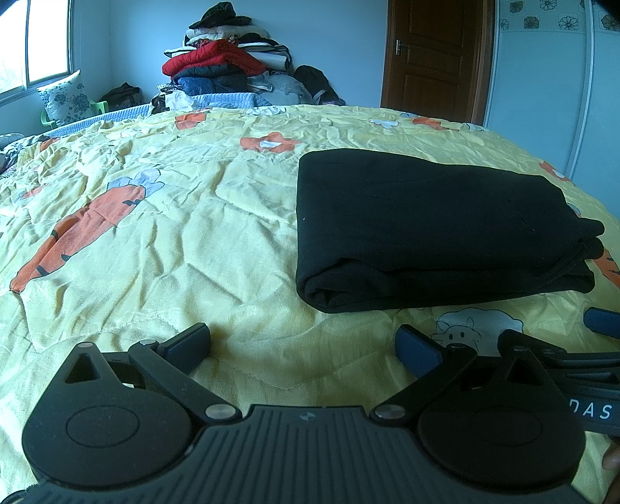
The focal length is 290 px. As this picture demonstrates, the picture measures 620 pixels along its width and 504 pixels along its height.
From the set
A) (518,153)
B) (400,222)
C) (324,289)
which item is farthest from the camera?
(518,153)

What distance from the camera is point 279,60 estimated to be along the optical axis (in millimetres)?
1784

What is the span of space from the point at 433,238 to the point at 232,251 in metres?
0.139

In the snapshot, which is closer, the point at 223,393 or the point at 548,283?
the point at 223,393

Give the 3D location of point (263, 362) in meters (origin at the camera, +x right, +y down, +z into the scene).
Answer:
(-0.022, 0.050, 0.134)

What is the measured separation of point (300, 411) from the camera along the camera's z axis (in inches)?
2.40

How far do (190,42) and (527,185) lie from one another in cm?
247.6

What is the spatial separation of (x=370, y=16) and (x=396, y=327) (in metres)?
2.723

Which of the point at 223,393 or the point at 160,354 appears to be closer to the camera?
the point at 160,354

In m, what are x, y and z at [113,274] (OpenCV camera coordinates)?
(-0.146, 0.011, 0.180)

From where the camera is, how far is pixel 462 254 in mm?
157

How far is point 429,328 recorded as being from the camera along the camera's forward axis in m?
0.156

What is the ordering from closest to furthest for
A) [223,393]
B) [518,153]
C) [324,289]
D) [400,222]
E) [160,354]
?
1. [160,354]
2. [223,393]
3. [324,289]
4. [400,222]
5. [518,153]

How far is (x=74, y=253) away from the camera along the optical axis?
199 mm

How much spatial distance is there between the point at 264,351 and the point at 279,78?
7.277 feet

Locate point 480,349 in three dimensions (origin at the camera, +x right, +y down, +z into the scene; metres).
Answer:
(0.100, 0.052, 0.141)

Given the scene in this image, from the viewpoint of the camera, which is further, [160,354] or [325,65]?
[325,65]

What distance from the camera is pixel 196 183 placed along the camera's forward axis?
11.76 inches

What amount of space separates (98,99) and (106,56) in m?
0.512

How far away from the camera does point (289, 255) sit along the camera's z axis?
0.200 m

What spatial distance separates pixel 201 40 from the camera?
5.155 feet

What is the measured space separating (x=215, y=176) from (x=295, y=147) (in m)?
0.148

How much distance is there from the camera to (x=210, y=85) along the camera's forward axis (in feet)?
5.058
